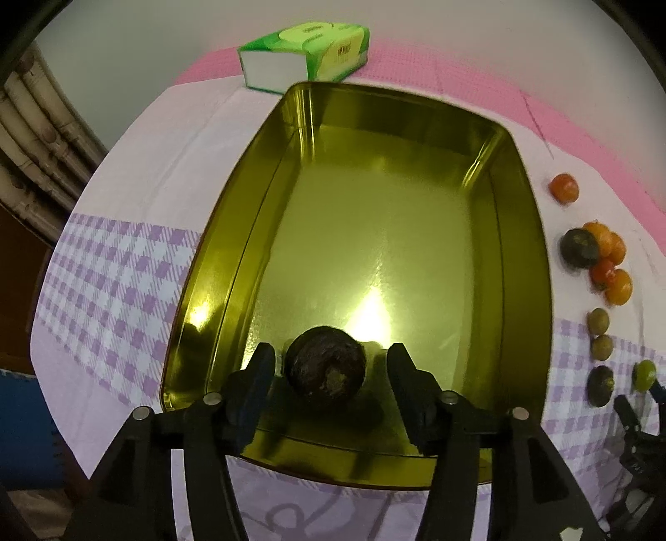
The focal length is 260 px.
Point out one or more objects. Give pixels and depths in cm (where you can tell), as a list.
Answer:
- dark wrinkled fruit [327, 368]: 11.0 cm
- gold tin box [529, 258]: 12.0 cm
- green tissue pack [304, 54]

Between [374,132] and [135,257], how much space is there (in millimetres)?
224

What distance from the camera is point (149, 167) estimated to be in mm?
195

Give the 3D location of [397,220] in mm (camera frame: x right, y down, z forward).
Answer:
(44, -42, 165)

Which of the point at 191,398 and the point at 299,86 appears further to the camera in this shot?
the point at 299,86

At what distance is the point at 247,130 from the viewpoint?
0.201 metres

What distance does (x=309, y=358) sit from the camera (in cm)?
10.9

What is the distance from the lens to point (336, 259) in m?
0.157

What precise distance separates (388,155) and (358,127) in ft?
0.128

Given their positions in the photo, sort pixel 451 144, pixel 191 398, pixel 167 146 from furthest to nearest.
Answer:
pixel 167 146 → pixel 451 144 → pixel 191 398

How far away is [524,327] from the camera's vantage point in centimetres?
11.6

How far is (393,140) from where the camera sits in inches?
7.48

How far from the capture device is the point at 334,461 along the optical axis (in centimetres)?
10.0

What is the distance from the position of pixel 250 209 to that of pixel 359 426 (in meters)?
0.142

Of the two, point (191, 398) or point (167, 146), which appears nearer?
point (191, 398)

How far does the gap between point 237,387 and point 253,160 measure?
0.124m

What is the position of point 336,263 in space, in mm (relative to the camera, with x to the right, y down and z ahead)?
(3, -12, 156)

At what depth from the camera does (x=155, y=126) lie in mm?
222
